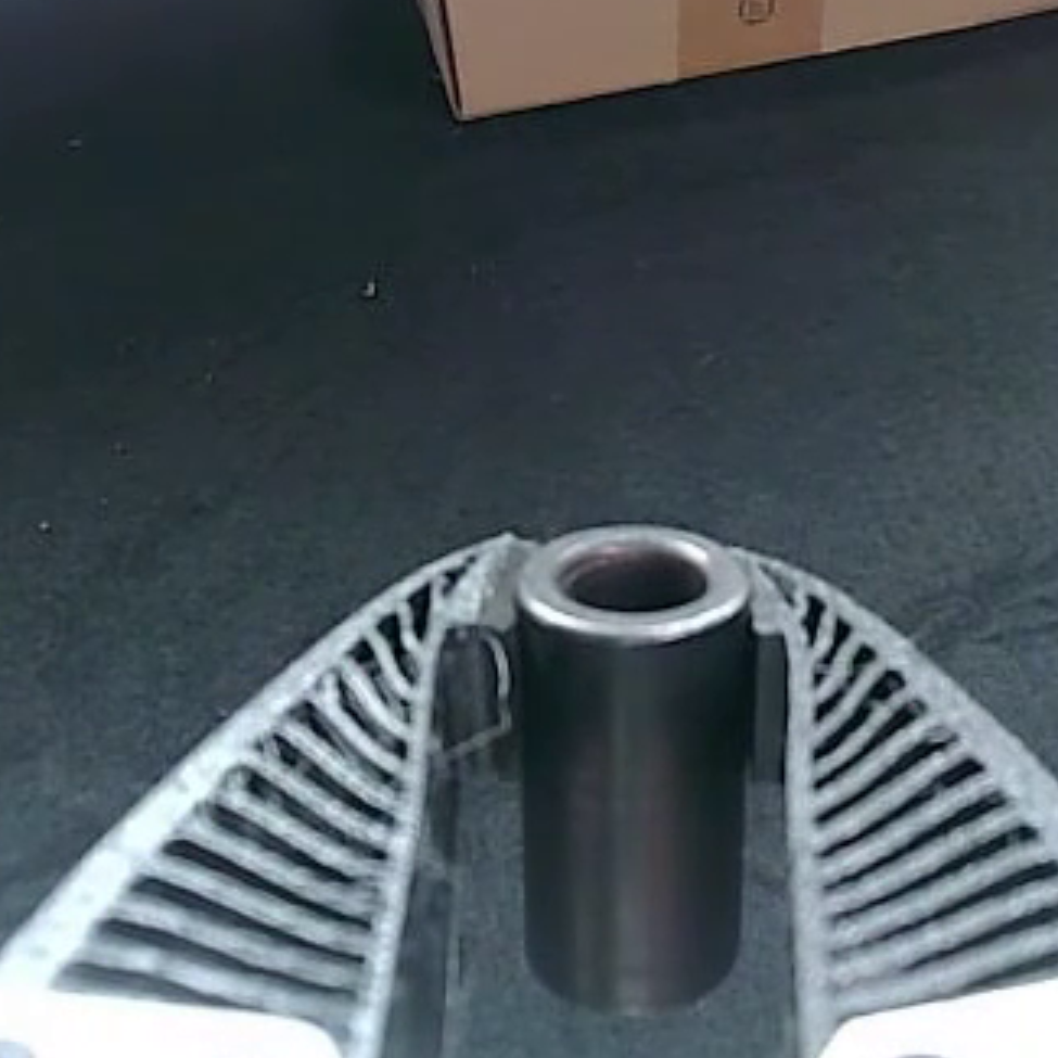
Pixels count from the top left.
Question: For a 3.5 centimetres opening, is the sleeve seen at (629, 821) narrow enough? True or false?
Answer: true

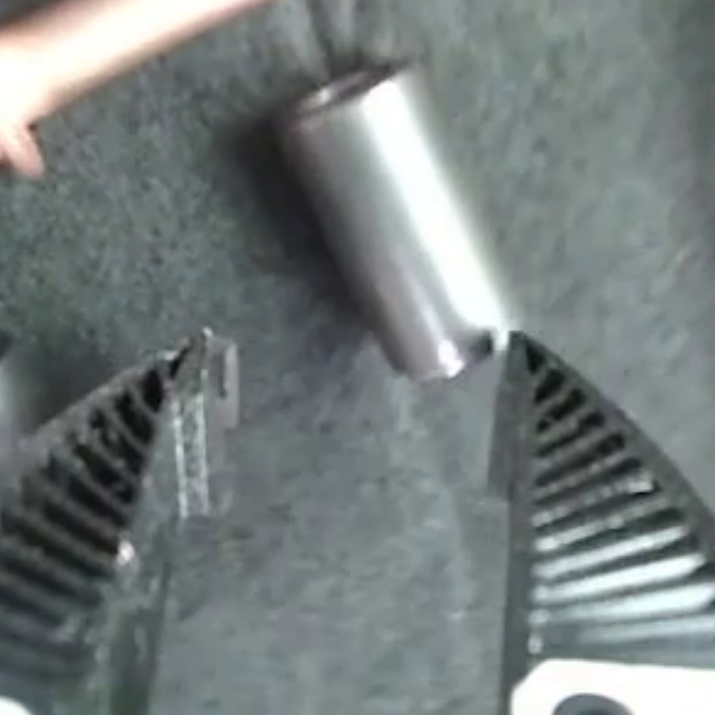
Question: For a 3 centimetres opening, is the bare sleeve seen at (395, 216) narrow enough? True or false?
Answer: true

